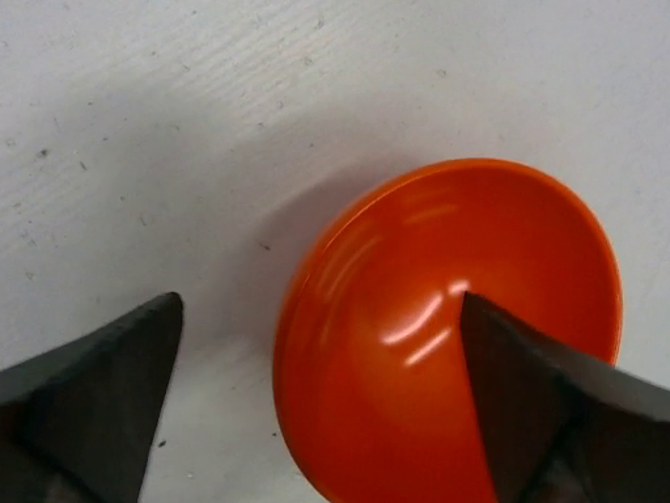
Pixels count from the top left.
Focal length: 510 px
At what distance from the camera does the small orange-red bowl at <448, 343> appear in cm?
~18.8 centimeters

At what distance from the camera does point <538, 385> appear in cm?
~9.0 centimeters

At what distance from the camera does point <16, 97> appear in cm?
~14.7 centimeters

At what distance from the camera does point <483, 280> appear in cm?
~18.2 centimeters

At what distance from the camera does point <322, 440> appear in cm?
~14.7 centimeters

